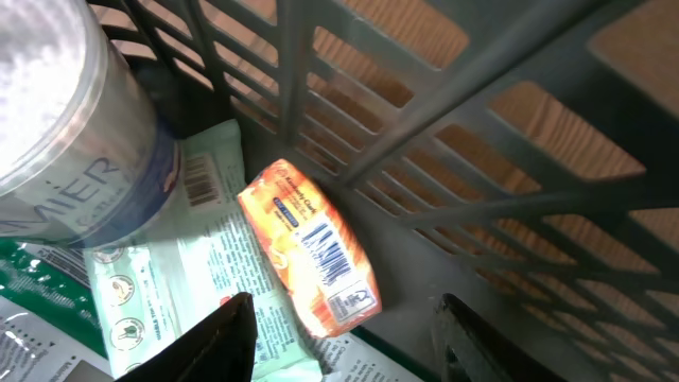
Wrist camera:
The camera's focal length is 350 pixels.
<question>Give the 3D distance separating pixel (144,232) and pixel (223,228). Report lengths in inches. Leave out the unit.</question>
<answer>1.3</answer>
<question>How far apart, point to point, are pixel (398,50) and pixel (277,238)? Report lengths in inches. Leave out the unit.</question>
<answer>3.6</answer>
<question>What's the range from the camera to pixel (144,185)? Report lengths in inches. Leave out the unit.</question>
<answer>5.1</answer>
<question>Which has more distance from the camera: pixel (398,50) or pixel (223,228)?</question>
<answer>pixel (223,228)</answer>
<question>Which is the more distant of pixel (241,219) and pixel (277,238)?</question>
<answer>pixel (241,219)</answer>
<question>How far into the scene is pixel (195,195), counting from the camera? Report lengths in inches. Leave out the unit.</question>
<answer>6.4</answer>
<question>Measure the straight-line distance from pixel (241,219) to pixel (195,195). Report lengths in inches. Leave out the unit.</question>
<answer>0.9</answer>
